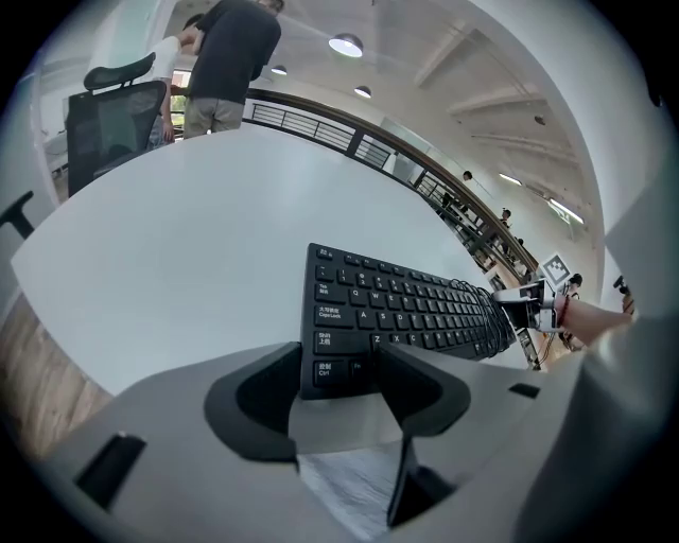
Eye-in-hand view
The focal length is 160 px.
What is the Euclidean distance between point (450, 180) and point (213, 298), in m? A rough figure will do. About 1.23 m, straight-line.
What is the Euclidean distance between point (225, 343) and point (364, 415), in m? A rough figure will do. About 0.10 m, straight-line.
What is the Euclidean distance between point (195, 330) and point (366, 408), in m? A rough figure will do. About 0.13 m, straight-line.
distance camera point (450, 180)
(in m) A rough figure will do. Estimated at 0.83 m.
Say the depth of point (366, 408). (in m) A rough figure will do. About 0.09 m from the camera.
